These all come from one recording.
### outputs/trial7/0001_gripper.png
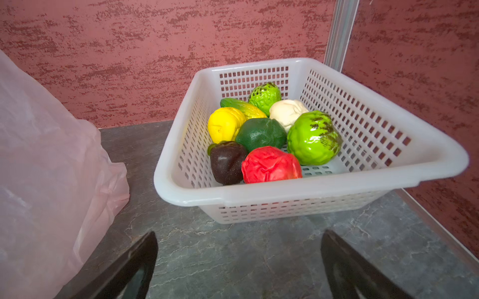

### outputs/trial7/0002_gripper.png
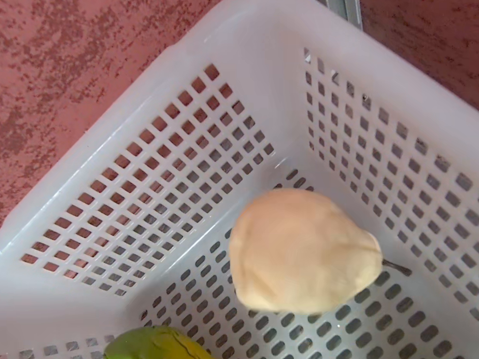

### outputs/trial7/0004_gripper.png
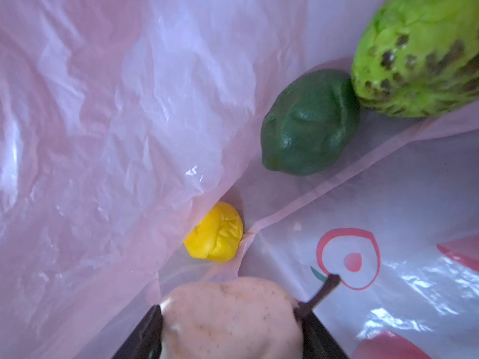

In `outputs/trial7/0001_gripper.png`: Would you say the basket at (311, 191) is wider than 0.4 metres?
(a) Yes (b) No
(b)
